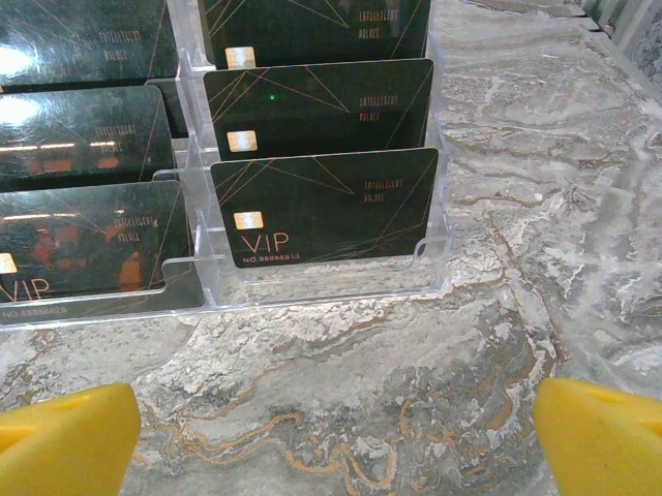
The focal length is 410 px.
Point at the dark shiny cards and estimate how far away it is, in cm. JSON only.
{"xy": [92, 128], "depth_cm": 14.7}
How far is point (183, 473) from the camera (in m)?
0.135
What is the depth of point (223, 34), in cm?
15.4
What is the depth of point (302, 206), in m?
0.161
